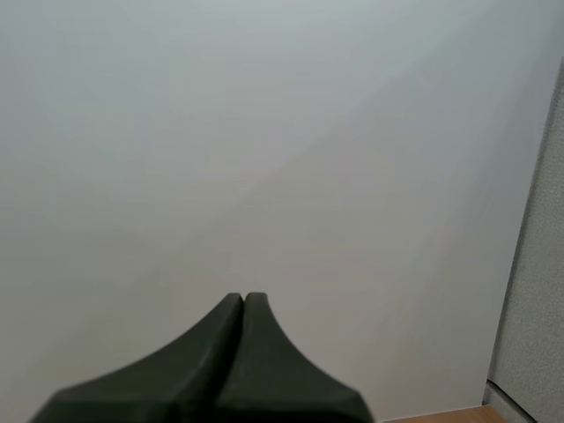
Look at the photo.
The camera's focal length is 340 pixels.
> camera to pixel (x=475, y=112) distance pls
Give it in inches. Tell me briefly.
15.4 inches.
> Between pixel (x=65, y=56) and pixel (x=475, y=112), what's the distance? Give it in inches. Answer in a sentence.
That's roughly 17.2 inches.
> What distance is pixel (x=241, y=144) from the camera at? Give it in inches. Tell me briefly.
Approximately 14.5 inches.
